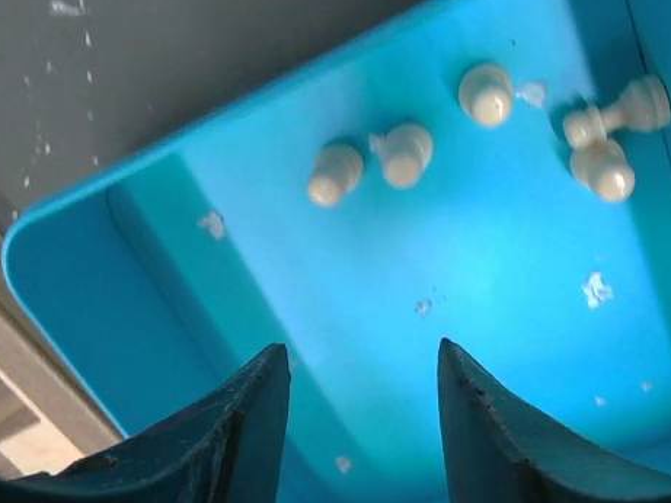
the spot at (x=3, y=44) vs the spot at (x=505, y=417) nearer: The spot at (x=505, y=417)
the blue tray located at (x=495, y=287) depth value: 199 mm
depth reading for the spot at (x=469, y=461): 101 mm
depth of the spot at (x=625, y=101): 156 mm
